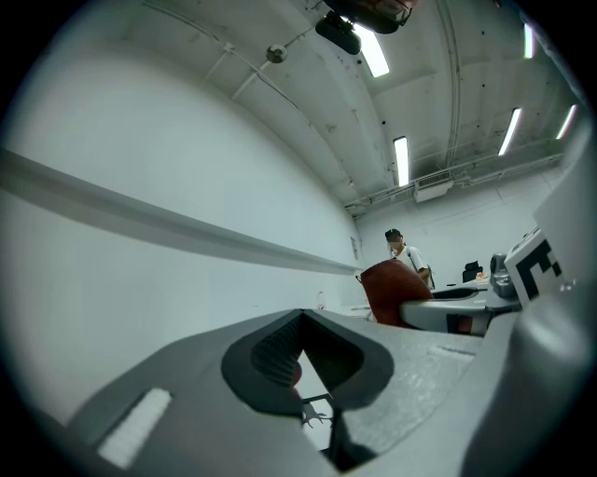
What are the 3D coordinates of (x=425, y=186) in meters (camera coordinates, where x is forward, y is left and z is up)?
(2.338, -2.725, 1.135)

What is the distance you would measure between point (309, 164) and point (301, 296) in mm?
2021

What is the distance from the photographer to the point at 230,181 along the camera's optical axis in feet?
3.034

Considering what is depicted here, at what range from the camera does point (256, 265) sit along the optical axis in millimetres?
1090

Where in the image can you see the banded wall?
[139,224]

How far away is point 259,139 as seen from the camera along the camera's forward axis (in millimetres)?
1349

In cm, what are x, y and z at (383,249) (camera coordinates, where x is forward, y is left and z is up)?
(319.7, -209.0, -25.6)

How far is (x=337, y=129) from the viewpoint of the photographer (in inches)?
70.56

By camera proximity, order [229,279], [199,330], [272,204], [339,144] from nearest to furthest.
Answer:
1. [199,330]
2. [229,279]
3. [272,204]
4. [339,144]

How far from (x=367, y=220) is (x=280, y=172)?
3008 millimetres

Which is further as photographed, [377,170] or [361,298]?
[361,298]

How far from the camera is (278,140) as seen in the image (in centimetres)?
167.5

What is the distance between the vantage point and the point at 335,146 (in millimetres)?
2066

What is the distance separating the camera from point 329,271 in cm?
205.8

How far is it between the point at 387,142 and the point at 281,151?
75.36 inches

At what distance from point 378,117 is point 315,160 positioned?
1.224 m

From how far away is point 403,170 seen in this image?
1914mm

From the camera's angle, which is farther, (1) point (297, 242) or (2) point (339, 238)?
(2) point (339, 238)
